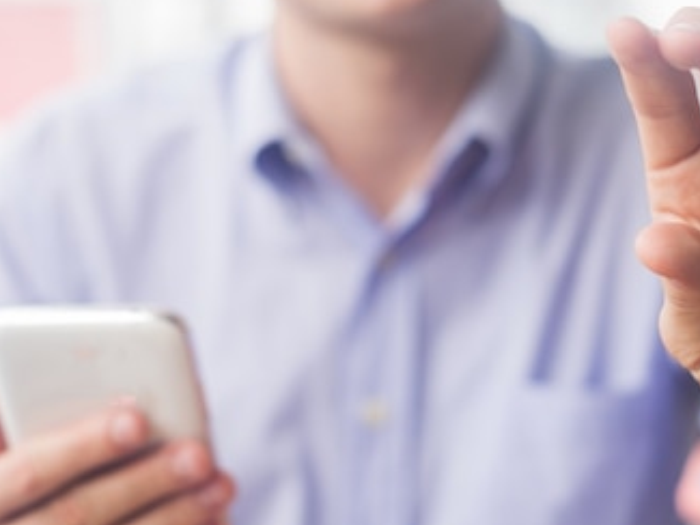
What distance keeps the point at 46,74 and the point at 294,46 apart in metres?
1.52

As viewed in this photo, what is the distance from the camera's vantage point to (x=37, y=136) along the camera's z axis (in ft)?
5.03

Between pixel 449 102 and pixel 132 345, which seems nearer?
pixel 132 345

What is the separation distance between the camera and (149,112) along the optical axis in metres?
1.55

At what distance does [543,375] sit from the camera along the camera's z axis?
4.58ft

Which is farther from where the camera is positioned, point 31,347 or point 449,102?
point 449,102

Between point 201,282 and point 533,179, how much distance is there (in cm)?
33

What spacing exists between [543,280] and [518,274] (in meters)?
0.03

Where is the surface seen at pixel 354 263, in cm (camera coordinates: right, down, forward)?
(0, 0, 141)

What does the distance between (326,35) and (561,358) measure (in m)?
0.37

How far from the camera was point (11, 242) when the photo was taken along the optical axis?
147 centimetres

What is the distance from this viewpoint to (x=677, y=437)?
141cm

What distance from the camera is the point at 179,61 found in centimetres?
161

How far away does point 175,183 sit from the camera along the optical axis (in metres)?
1.50

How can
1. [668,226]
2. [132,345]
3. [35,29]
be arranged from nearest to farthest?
[668,226]
[132,345]
[35,29]

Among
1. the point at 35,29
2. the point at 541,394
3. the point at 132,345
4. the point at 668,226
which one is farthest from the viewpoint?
the point at 35,29

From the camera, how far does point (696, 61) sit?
30.9 inches

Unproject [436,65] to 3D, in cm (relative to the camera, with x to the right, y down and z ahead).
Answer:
(8, -19, 144)

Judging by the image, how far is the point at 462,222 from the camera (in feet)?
4.69

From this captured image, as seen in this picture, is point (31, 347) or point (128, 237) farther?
point (128, 237)

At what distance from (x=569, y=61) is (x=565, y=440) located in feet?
1.37

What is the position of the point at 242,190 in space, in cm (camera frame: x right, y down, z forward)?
(-10, -7, 147)

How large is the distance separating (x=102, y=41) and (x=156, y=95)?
137 cm
